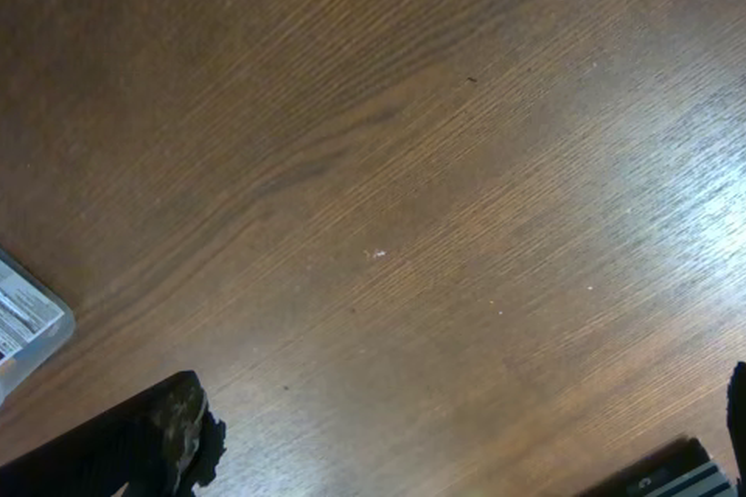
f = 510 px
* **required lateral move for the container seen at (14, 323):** left
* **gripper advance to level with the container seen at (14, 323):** 0.155 metres
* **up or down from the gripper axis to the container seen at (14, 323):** down
